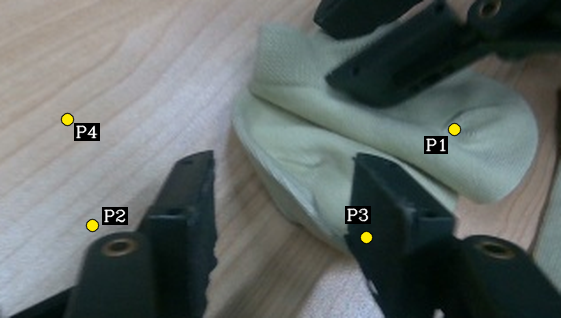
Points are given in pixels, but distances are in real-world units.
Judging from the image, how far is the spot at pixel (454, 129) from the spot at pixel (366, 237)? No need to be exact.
64 mm

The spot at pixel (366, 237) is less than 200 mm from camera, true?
yes

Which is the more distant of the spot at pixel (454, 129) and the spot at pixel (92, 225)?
the spot at pixel (454, 129)

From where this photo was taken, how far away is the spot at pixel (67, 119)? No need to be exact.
115 mm

